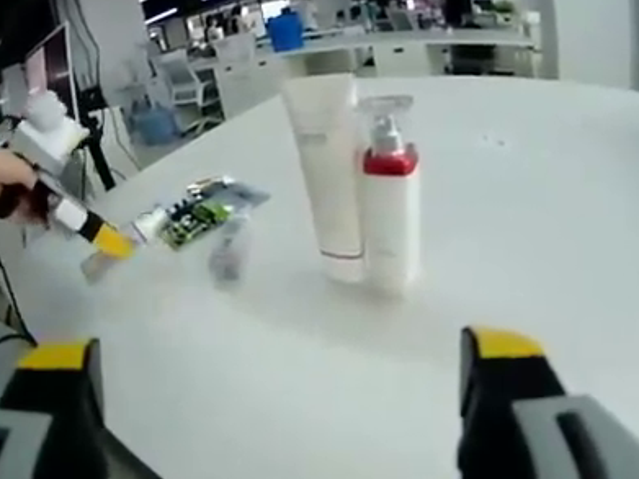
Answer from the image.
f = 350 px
- Estimate depth: the spot at (x=270, y=113). I need it in cm. A rough figure will do. Tell me briefly.
- Depth: 89 cm.
- what is distance of the spot at (x=569, y=237) to the camera
I need it in cm. A rough figure will do. Tell me briefly.
- Approximately 30 cm.
- How much further from the camera does the spot at (x=407, y=23) appear to be than the spot at (x=123, y=381)? I need it in cm. A rough figure will do. Tell me briefly.
- Something like 269 cm.
- How far into the scene is the spot at (x=375, y=2), counting from the camera? I need it in cm. A rough figure will do. Tell me briefly.
- It's roughly 411 cm from the lens.
- Tell me the distance between the camera and the spot at (x=424, y=429). I need it in cm. A rough figure will do. Tell me briefly.
- Depth: 19 cm.
- Report the depth value at the spot at (x=536, y=188). I need it in cm. A rough figure will do. Tell me briefly.
- Somewhere near 38 cm.
